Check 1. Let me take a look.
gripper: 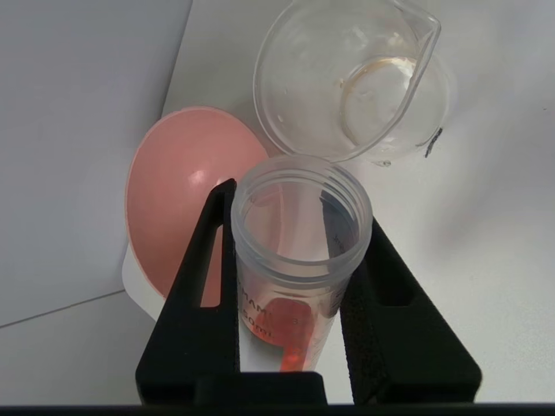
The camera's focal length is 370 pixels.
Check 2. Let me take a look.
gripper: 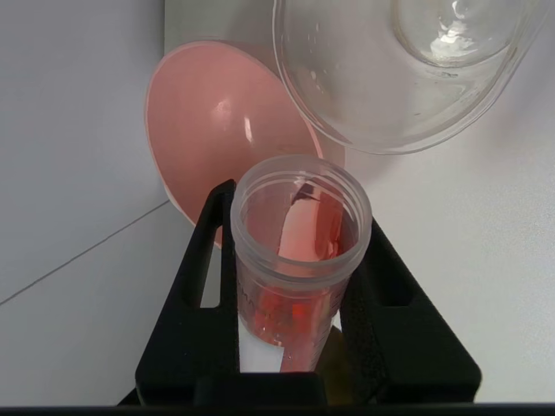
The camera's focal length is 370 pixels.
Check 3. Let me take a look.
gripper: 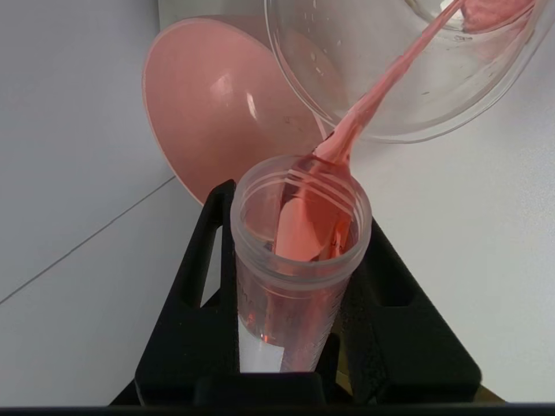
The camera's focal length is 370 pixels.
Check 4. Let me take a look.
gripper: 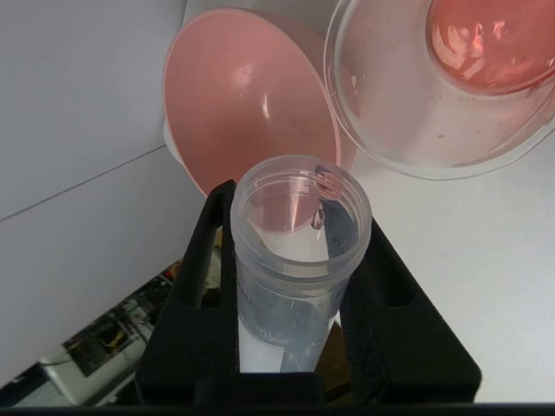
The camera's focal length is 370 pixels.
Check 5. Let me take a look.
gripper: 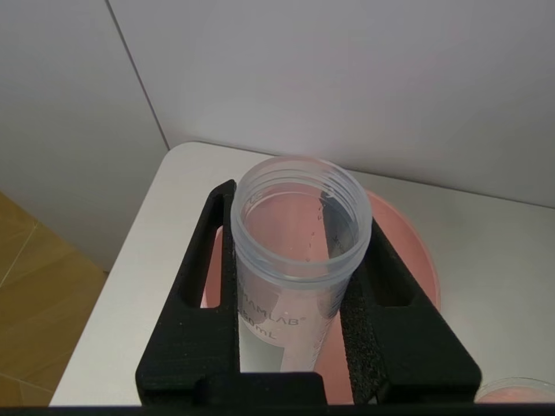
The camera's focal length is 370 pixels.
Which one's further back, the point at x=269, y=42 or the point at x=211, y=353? the point at x=269, y=42
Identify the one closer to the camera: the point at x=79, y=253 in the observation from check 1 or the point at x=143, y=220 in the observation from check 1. the point at x=143, y=220 in the observation from check 1
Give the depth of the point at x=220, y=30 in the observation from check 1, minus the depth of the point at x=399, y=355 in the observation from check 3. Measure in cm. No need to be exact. 26 cm
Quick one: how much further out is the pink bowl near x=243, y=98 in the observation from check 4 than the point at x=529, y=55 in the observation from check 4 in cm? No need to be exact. 10 cm
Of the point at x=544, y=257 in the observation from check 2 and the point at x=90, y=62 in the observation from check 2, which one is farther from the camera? the point at x=90, y=62 in the observation from check 2
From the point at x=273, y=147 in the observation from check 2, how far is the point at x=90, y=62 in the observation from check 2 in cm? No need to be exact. 15 cm
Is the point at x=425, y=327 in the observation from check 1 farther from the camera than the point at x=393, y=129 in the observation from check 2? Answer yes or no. no
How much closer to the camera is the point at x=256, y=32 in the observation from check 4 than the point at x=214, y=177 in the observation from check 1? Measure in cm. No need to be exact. 8 cm
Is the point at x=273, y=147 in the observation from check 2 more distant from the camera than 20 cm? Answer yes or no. yes
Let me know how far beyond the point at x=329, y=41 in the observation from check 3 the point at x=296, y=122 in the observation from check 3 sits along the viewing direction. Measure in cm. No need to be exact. 4 cm
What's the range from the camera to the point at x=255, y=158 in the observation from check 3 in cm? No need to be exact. 30 cm
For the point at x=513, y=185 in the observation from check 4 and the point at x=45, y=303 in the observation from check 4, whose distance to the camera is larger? the point at x=45, y=303 in the observation from check 4
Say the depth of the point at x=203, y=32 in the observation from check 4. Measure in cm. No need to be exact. 23 cm
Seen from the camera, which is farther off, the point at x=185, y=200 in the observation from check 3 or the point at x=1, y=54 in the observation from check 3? the point at x=185, y=200 in the observation from check 3
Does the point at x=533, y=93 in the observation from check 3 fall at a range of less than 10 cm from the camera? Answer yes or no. no
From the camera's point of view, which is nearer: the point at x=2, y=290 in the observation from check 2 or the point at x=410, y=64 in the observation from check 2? the point at x=410, y=64 in the observation from check 2
